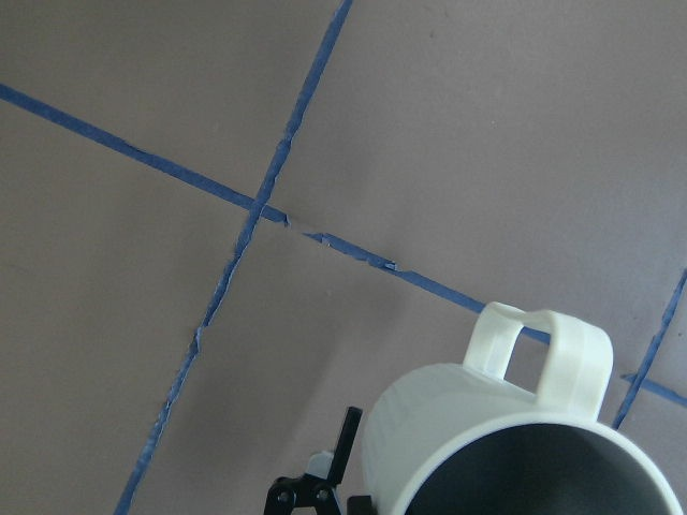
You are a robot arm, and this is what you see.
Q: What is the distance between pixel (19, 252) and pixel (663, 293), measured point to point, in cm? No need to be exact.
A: Around 56 cm.
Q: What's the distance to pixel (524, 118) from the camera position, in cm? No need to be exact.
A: Roughly 43 cm from the viewpoint.
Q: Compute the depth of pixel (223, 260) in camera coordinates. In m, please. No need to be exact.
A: Somewhere near 0.40 m.
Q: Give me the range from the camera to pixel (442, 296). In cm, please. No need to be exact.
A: Roughly 44 cm from the viewpoint.
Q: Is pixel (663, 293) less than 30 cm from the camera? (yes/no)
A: no
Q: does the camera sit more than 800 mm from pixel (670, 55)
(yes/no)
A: no
